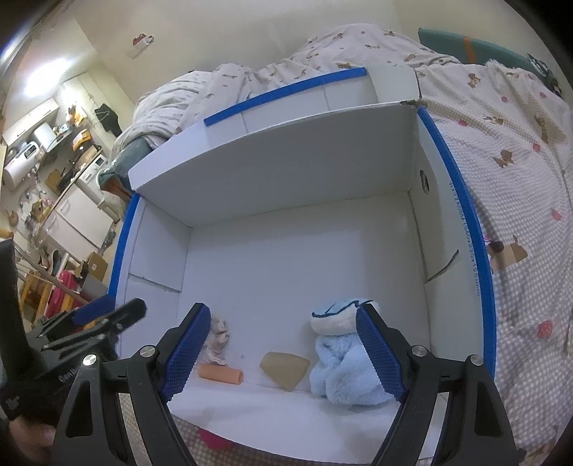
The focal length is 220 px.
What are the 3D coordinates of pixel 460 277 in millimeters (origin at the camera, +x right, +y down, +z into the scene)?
(113, 19, 108)

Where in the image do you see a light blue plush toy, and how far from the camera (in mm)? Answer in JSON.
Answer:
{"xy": [343, 365], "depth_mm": 138}

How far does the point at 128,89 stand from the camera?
105.1 cm

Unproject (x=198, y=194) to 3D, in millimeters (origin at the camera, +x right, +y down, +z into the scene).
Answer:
(-108, -68, 256)

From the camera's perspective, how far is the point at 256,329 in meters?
0.239

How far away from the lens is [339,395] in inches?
5.04

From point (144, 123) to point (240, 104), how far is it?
1.405ft

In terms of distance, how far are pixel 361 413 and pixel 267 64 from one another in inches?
62.38

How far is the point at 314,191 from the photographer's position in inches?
9.70

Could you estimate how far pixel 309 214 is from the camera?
0.876 ft

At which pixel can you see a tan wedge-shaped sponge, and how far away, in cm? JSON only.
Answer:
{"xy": [284, 369], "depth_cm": 20.1}

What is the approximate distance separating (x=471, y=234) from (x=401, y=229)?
0.131m

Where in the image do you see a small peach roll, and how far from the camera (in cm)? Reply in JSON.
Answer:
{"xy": [221, 375], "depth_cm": 21.2}

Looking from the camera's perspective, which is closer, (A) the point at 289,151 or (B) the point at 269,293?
(A) the point at 289,151

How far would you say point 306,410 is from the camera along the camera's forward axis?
144 mm

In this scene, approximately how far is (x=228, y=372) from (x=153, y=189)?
241 mm

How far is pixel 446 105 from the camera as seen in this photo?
326 mm

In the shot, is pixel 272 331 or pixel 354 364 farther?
pixel 272 331

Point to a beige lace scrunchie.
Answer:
(217, 335)

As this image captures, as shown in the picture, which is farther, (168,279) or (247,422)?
(168,279)

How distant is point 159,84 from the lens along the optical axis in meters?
1.096
